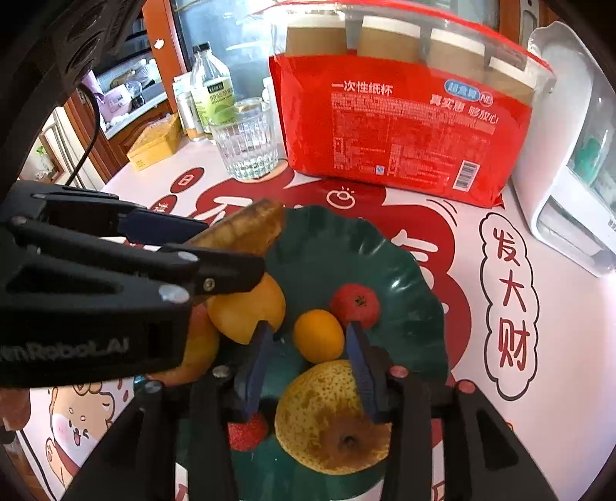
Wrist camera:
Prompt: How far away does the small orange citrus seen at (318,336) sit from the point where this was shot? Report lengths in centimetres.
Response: 14.0 cm.

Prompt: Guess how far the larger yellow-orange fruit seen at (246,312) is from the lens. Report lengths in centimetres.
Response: 13.6 cm.

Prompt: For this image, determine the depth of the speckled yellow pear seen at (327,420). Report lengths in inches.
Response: 3.4 in.

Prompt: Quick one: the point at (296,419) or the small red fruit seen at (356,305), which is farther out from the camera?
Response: The small red fruit seen at (356,305).

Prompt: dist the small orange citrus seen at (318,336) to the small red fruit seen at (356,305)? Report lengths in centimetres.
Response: 3.3 cm.

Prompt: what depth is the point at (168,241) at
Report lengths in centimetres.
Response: 11.4 cm.

